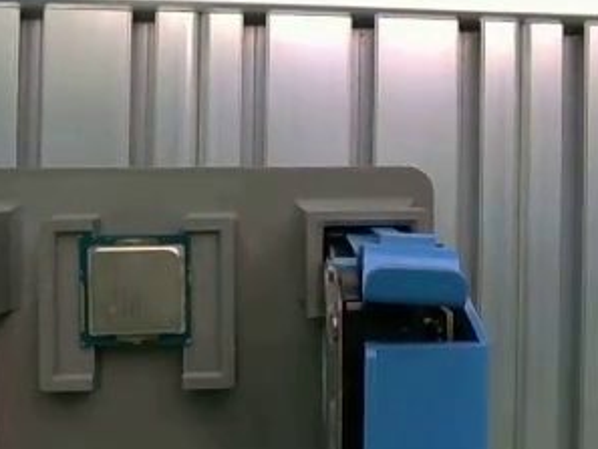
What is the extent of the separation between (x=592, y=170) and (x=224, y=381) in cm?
15.6

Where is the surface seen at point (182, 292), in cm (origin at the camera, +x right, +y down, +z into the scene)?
(-3.9, 2.3, 27.1)

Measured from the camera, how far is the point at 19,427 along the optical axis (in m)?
0.28

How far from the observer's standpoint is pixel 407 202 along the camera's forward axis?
0.933ft

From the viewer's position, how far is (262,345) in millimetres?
285

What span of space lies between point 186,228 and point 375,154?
2.89 inches

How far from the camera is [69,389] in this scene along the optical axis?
0.901ft

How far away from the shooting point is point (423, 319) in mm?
136

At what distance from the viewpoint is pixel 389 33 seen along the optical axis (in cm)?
29.0

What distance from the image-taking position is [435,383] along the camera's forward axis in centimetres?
12.8

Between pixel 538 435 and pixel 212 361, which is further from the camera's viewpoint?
pixel 538 435

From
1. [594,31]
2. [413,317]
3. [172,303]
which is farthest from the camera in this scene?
[594,31]

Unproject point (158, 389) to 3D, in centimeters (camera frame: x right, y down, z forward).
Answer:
(-4.9, 5.7, 28.5)

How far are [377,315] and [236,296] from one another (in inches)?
5.96

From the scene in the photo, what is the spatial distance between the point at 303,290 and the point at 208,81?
83 mm

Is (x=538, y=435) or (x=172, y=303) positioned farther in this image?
(x=538, y=435)

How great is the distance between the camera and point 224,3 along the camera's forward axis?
0.941ft

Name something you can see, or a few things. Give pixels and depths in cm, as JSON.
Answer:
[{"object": "processor chip", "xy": [133, 290], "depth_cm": 27.1}]
